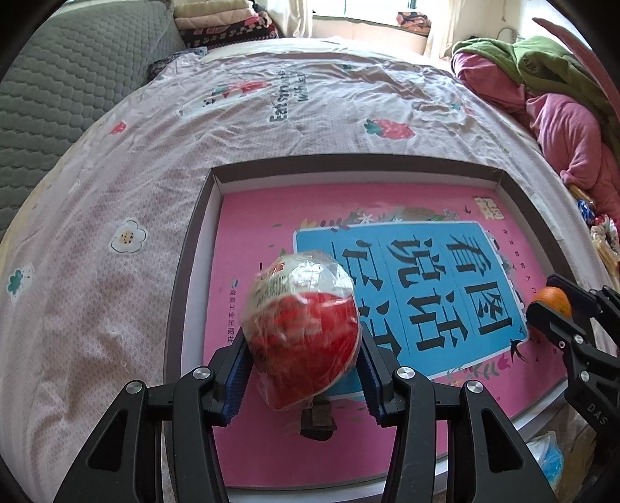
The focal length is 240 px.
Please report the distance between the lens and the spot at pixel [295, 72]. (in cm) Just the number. 37.5
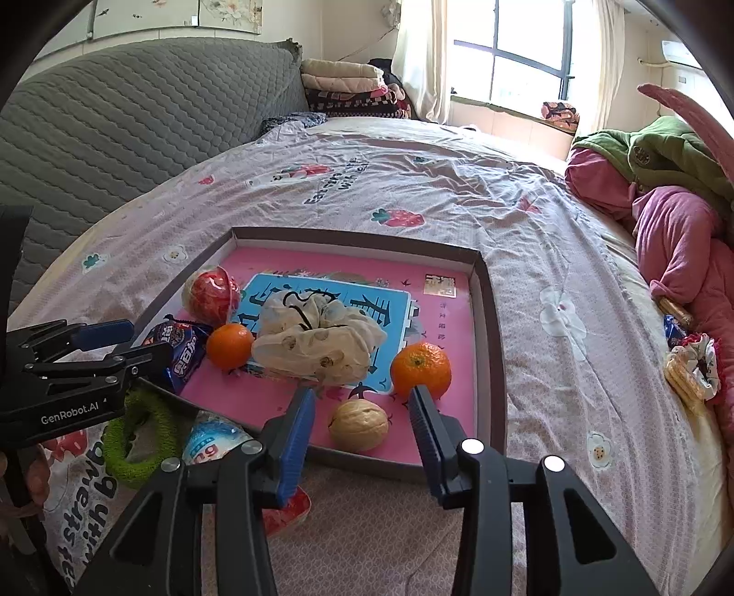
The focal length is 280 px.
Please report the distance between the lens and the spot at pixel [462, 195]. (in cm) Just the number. 46.1
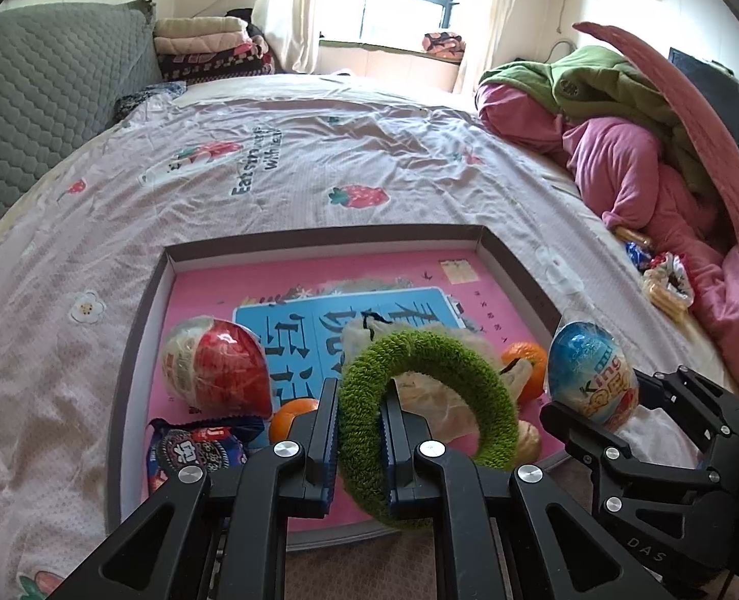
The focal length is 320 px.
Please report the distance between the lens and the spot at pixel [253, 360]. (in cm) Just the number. 15.1
